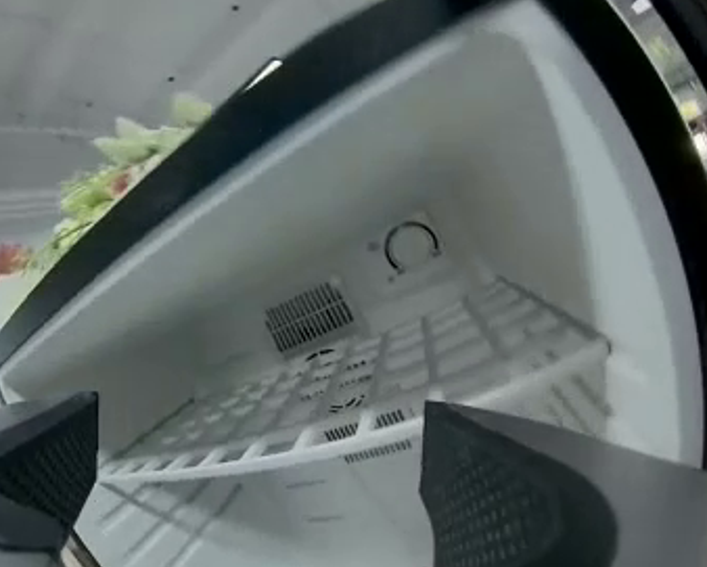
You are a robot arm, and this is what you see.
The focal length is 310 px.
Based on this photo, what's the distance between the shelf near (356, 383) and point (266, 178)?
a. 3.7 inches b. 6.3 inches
b

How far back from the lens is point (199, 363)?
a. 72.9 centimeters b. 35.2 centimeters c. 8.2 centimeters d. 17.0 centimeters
b

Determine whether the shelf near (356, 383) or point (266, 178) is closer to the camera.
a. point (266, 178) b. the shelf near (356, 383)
a

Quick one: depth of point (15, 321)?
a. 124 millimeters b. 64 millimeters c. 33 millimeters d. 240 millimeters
a

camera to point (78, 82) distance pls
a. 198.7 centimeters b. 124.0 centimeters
a

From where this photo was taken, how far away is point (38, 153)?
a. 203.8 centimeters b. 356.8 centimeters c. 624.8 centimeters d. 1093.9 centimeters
a

